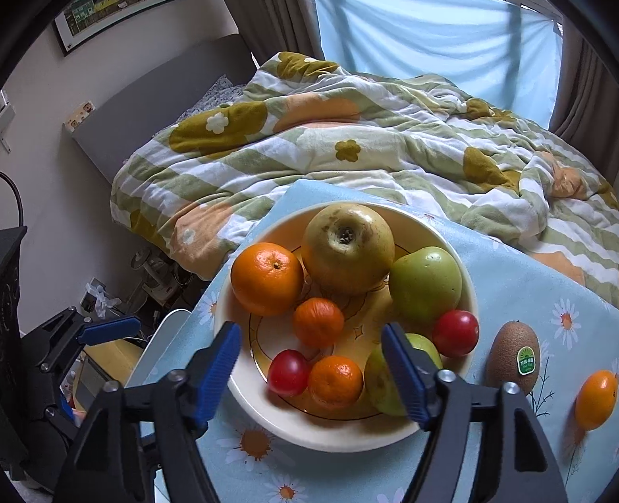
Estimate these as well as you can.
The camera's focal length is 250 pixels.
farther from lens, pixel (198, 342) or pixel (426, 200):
pixel (426, 200)
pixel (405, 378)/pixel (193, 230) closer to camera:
pixel (405, 378)
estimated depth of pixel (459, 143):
48.7 centimeters
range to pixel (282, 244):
22.2 centimeters
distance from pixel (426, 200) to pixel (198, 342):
45.1 centimeters
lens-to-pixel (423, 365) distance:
7.7 centimeters
